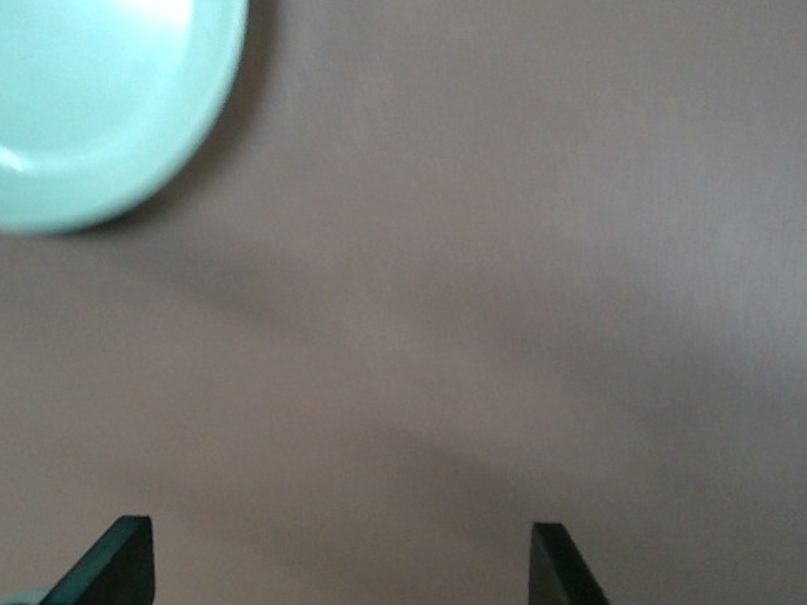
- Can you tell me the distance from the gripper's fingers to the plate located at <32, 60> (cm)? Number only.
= 24.4
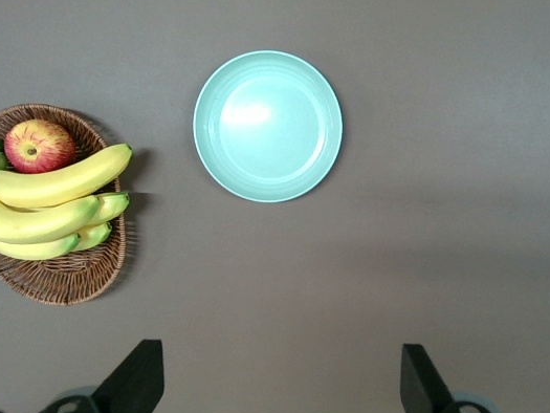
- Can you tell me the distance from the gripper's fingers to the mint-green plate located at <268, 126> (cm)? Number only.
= 43.6
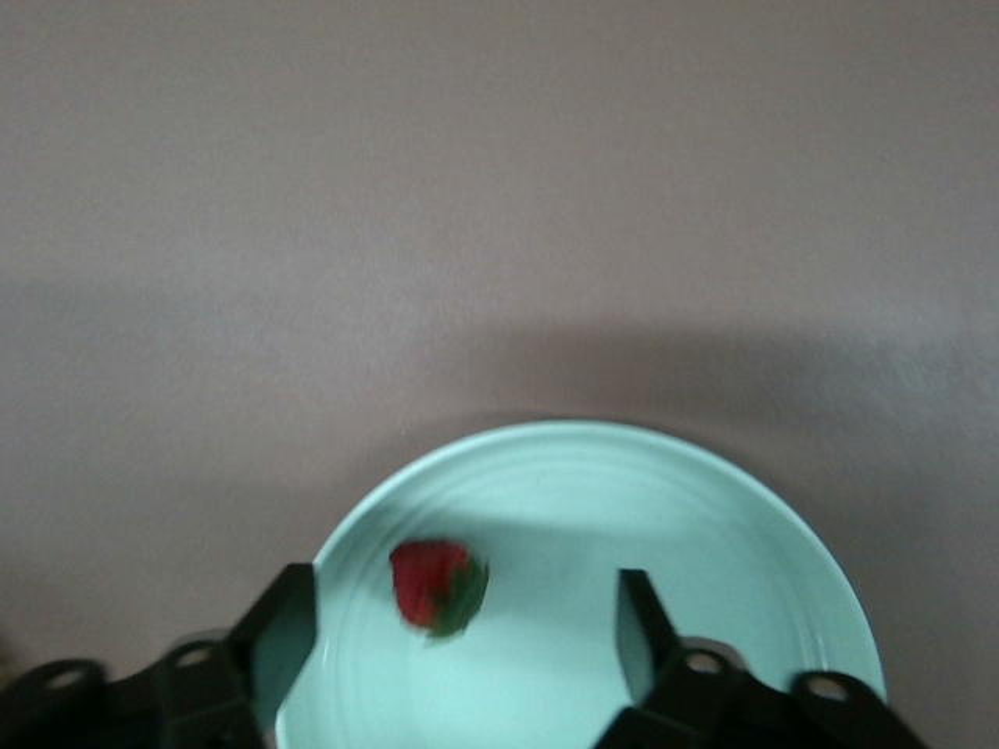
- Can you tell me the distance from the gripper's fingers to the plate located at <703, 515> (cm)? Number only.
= 9.1
